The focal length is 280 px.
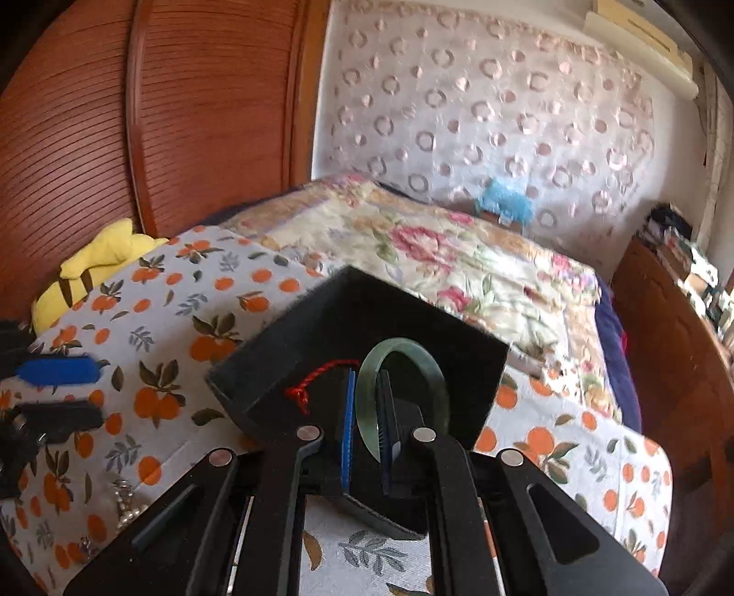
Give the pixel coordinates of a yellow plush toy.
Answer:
[97, 266]

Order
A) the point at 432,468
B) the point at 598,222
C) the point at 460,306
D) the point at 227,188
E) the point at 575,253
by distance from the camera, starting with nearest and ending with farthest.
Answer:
1. the point at 432,468
2. the point at 460,306
3. the point at 227,188
4. the point at 598,222
5. the point at 575,253

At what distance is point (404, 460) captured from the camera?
7.3cm

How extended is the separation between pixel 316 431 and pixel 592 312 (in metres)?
1.152

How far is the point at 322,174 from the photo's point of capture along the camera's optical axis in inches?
82.34

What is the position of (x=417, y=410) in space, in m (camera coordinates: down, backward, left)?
(0.036, -0.096, -0.019)

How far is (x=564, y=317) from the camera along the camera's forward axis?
766 millimetres

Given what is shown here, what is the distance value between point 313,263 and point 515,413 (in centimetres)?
51.8

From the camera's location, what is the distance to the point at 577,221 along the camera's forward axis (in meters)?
1.411

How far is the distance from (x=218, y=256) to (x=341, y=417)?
0.921ft

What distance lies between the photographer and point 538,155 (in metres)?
1.355

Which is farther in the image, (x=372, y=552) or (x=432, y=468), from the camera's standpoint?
(x=372, y=552)

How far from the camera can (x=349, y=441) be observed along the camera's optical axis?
0.080 metres

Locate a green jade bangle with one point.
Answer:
(404,362)

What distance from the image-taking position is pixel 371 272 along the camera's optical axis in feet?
2.598

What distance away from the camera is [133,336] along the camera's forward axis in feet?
0.640

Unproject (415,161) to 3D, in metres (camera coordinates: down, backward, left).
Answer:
(-1.025, -1.751, -0.349)

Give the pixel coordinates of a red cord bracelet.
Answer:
(300, 394)

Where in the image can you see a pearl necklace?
[124, 504]

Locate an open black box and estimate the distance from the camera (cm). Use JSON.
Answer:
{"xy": [294, 367], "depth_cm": 19.2}

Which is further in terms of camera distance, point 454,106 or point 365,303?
point 454,106

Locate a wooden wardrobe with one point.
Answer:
[138,115]

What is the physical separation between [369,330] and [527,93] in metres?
1.914
